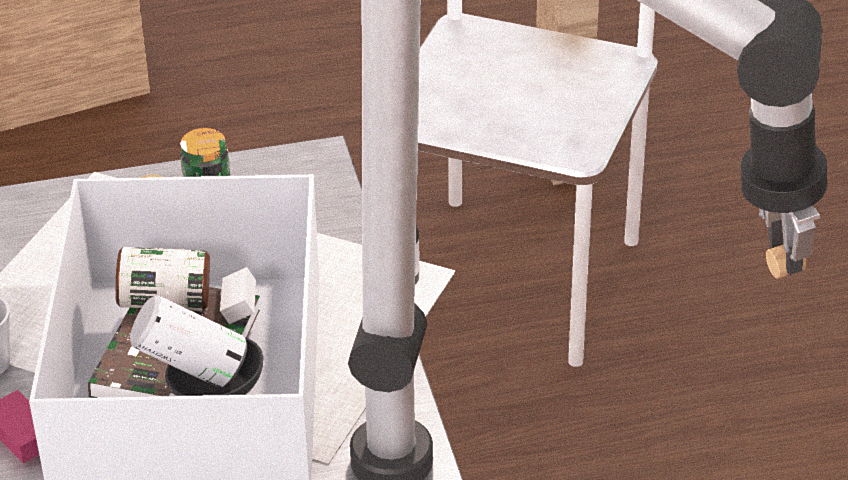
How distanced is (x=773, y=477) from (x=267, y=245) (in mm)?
1329

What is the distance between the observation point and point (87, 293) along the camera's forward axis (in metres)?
2.534

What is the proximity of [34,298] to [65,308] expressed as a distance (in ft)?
0.655

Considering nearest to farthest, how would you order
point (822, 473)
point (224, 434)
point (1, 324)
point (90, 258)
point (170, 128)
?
point (224, 434) < point (1, 324) < point (90, 258) < point (822, 473) < point (170, 128)

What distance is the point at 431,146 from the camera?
3.518m

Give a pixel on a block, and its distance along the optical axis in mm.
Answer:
(18, 426), 2342 mm

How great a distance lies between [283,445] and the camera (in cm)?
221.5

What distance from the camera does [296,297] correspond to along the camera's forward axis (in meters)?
2.550

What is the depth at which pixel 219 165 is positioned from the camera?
2595 millimetres

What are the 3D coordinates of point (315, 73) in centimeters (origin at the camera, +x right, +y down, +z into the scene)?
(-24.7, -37.9, 449.2)

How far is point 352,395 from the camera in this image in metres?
2.412

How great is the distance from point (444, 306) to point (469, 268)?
0.411ft

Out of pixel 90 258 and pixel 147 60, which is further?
pixel 147 60

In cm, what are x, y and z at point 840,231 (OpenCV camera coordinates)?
(85.0, -1.7, 403.1)

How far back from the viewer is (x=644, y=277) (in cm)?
392.7

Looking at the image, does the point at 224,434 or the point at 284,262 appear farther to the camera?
the point at 284,262

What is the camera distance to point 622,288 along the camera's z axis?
153.63 inches

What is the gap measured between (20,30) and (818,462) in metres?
1.898
